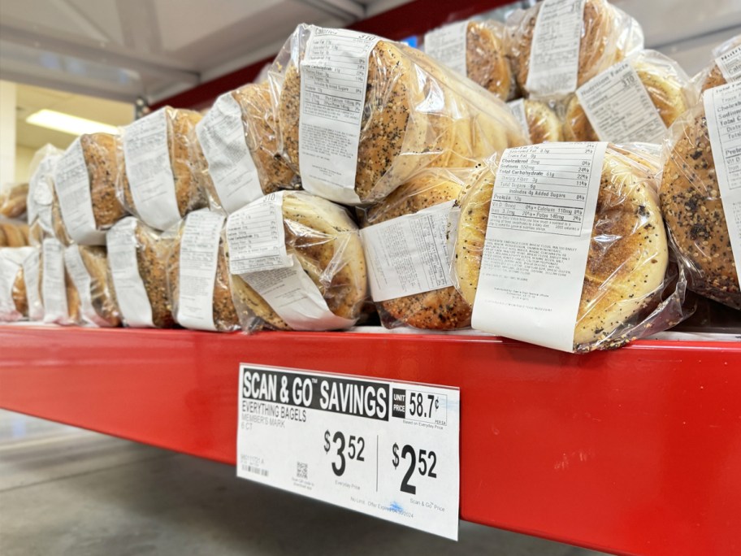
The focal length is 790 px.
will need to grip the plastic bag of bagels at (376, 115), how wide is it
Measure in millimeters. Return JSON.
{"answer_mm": 107}
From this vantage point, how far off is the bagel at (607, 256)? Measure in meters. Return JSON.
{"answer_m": 0.413}
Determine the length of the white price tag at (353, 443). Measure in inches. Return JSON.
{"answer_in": 5.6}
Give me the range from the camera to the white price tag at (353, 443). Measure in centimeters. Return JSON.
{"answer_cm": 49.6}
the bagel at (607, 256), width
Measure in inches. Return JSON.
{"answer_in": 4.3}
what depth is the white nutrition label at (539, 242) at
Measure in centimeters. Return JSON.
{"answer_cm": 41.7}
